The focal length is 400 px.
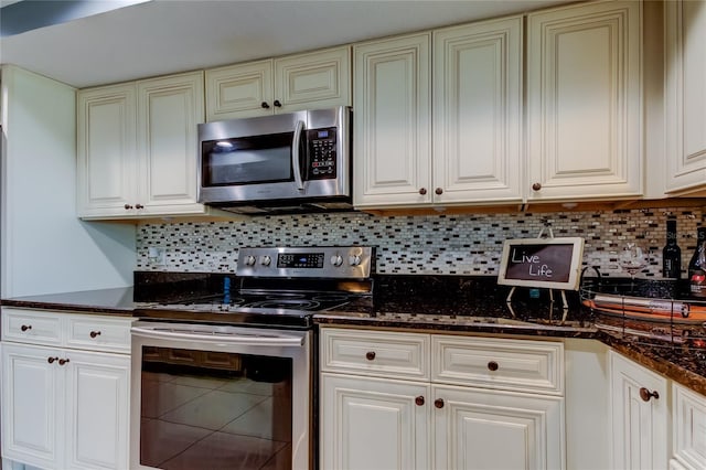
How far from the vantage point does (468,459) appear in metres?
1.31

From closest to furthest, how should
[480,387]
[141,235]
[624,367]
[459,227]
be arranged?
[624,367] → [480,387] → [459,227] → [141,235]

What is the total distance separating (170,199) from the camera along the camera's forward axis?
2.11 m

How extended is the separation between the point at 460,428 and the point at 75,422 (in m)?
1.70

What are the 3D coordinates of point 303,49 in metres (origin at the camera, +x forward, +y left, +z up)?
(1.84, 0.23, 0.86)

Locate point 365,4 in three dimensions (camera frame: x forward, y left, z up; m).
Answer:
(1.51, -0.05, 0.87)

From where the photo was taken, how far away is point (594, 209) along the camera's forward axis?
67.9 inches

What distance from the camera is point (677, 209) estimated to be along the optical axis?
1.64 meters

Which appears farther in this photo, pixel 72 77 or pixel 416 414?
pixel 72 77

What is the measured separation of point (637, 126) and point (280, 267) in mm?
1663

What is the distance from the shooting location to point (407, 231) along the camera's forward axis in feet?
6.65

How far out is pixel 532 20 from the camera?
1.56 metres

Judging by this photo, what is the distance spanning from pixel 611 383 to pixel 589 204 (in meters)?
0.76

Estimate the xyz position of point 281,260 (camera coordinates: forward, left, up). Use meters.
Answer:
(2.13, 0.38, -0.14)

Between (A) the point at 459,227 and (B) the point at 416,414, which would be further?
(A) the point at 459,227

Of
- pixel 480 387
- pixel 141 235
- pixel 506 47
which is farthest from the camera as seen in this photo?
pixel 141 235

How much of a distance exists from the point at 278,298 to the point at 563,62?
1.60 meters

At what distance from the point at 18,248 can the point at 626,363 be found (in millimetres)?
2565

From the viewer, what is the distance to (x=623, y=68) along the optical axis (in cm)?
145

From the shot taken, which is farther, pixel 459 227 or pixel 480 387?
pixel 459 227

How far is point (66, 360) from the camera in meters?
1.83

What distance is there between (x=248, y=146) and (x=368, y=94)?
0.62 m

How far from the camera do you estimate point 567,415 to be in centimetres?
124
